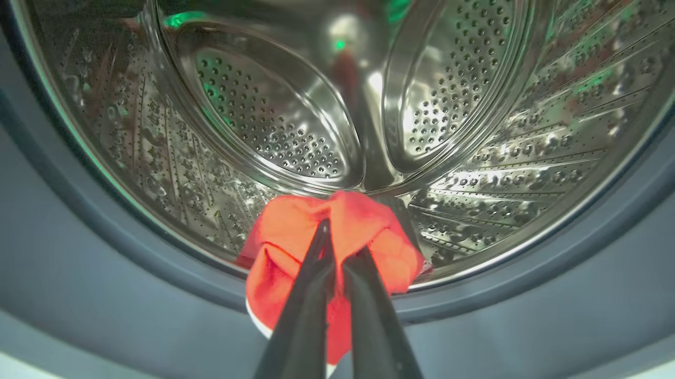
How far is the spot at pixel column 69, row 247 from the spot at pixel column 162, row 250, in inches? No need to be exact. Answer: 2 in
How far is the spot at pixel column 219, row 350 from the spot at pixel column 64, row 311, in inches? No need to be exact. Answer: 3 in
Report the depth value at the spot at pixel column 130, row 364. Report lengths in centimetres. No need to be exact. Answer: 13 cm
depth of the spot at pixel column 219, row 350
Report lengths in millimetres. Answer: 155 mm
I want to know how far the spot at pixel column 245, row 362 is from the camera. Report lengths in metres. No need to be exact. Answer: 0.16 m
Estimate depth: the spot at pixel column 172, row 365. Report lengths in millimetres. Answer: 139 mm
